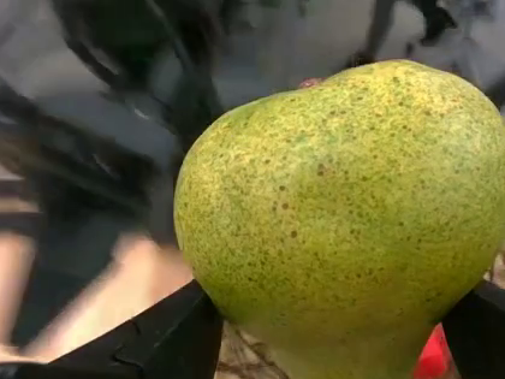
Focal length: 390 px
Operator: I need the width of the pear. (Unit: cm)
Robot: 7.2 cm
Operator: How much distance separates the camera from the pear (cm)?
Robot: 7.2 cm
